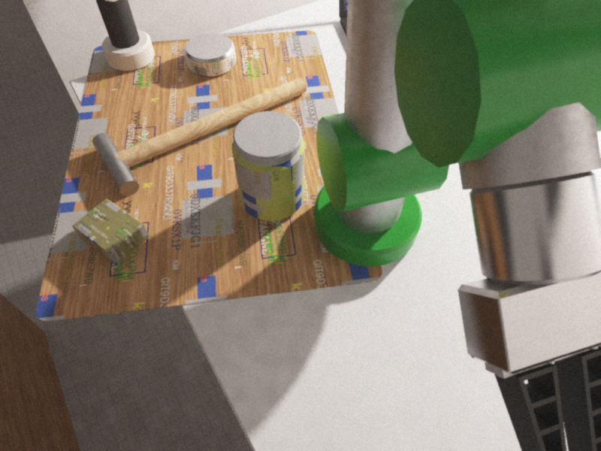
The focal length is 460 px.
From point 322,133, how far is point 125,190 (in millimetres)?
295

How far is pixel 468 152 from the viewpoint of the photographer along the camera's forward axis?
25.8 centimetres

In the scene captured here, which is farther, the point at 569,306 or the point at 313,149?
the point at 313,149

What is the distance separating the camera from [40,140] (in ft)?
5.460

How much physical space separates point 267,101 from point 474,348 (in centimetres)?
53.0

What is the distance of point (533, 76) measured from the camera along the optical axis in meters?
0.235

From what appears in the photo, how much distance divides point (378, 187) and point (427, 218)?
17.6cm

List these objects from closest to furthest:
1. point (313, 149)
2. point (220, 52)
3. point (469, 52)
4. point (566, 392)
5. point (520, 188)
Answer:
point (469, 52)
point (520, 188)
point (566, 392)
point (313, 149)
point (220, 52)

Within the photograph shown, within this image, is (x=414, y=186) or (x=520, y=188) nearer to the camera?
(x=520, y=188)

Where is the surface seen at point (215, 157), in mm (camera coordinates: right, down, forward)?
(-125, -100, 672)

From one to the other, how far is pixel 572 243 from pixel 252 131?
1.201 feet

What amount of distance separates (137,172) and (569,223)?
558mm

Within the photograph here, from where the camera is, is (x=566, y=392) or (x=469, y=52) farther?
(x=566, y=392)

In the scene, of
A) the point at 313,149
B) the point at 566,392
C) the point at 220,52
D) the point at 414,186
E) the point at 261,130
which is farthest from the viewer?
the point at 220,52

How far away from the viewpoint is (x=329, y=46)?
838 mm

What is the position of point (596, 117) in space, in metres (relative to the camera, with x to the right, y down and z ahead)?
(0.171, -0.062, 0.264)

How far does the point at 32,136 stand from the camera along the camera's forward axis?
167.8 cm

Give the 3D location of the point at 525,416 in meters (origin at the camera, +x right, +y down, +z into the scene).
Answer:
(0.139, 0.118, 0.282)

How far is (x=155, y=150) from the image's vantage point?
2.155 ft

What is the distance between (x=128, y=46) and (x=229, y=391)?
599 mm

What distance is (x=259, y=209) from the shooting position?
1.906 ft

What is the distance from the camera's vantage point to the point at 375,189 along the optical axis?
46.1 cm

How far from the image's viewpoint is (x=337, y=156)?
456mm
